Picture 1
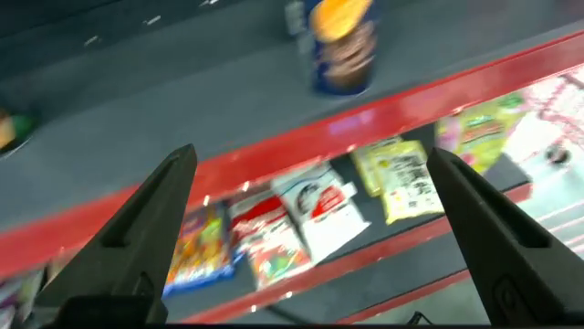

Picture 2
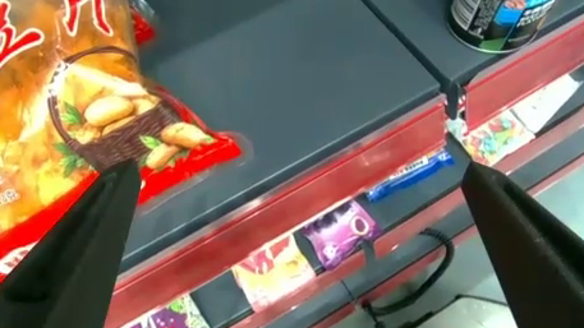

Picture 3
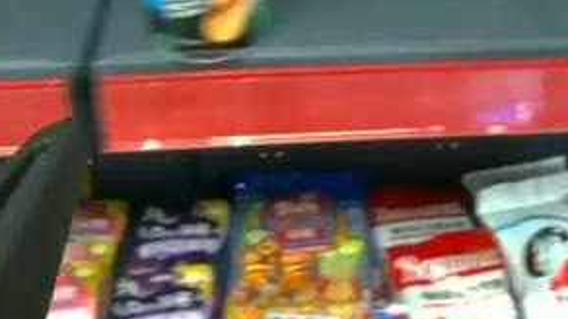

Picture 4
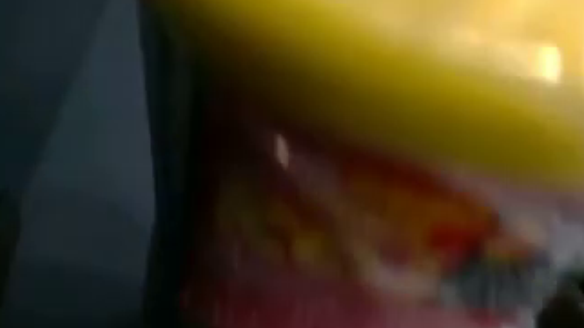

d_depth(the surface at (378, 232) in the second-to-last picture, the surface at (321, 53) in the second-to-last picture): 16.2 in
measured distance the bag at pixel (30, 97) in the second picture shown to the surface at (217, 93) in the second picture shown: 4.9 in
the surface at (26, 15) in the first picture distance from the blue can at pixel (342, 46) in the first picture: 17.4 in
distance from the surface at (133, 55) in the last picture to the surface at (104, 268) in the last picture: 5.0 in
